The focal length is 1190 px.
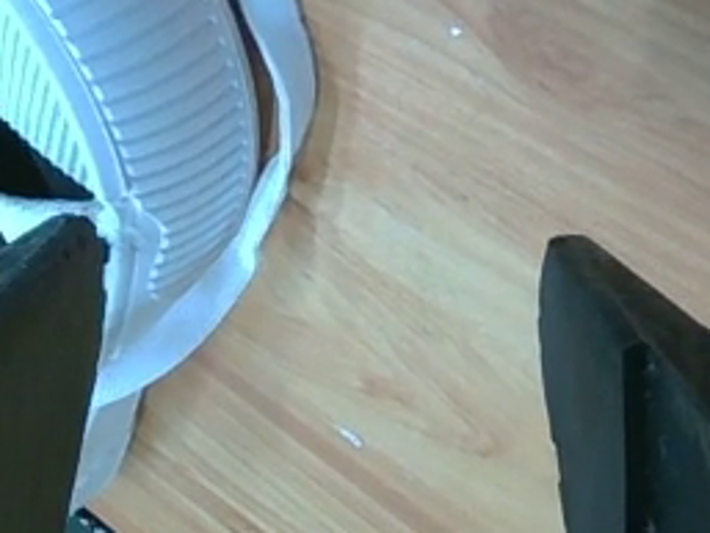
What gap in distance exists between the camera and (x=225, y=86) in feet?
0.649

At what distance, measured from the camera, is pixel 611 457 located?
10.3cm

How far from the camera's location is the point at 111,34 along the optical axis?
0.182 m

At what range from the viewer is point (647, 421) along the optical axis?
0.301ft

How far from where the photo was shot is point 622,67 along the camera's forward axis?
0.168 m

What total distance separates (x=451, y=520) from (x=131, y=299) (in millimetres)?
96

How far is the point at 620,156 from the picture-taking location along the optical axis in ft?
0.584

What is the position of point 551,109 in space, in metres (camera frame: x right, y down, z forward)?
(0.030, -0.024, 0.181)

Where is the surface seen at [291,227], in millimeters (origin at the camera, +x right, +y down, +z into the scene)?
(-13, -8, 241)

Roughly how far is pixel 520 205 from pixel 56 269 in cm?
9.1

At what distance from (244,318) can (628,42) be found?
13.4cm

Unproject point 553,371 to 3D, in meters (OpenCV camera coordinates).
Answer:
(0.022, 0.011, 0.134)

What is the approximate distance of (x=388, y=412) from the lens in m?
0.261

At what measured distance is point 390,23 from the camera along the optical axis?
0.190 m

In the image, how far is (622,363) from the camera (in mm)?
98
